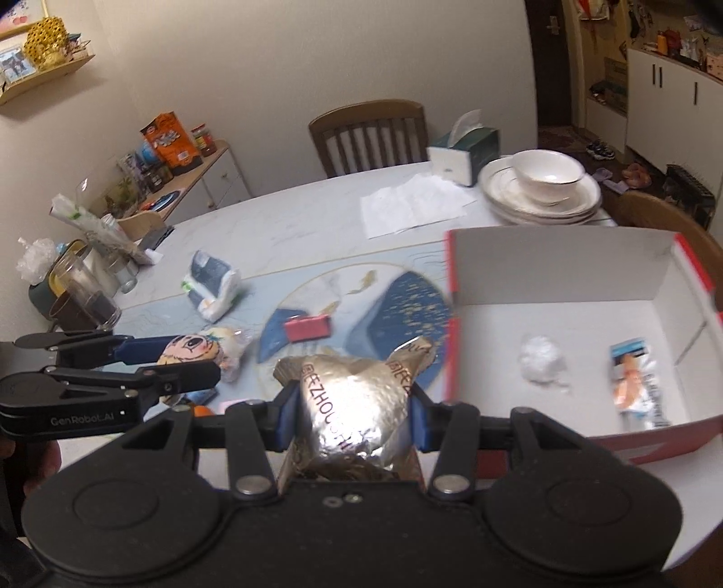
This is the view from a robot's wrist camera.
In this picture, how far from the camera is the surface at (543, 78) in metres?
=> 2.041 m
Which is the more faraway one, the surface at (131, 535) or the surface at (295, 210)?
=> The surface at (295, 210)
how much deeper in the frame is the surface at (541, 118) than the surface at (211, 118)
I need it in metres.
=> 1.166 m
Calculate the distance from the surface at (293, 64) to the surface at (131, 535). I need it in metres.
=> 1.368 m
Okay, the surface at (293, 64) versus the surface at (493, 403): which one's closer to the camera?
=> The surface at (493, 403)
How far does the surface at (543, 78) sit from the surface at (493, 403) in metres?
=> 3.094 m
Tell me the distance between the surface at (541, 118) and the surface at (211, 118). I need it in metres.
=> 2.713 m
